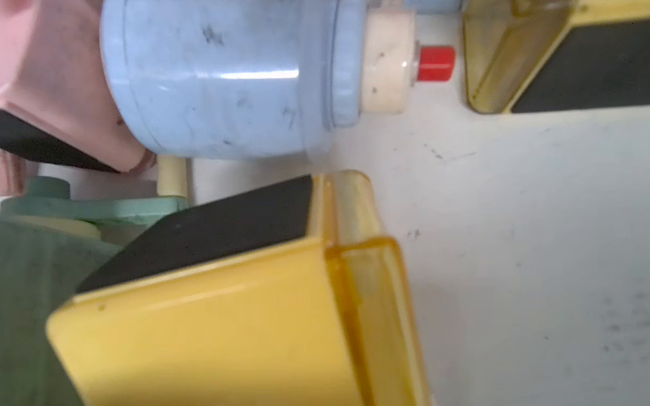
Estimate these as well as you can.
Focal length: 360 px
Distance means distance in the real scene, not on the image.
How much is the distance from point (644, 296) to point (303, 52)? ~0.116 m
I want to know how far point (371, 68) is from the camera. ~0.097 m
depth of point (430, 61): ~0.106 m
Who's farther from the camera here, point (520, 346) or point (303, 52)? Point (520, 346)
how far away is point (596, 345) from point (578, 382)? ~0.011 m
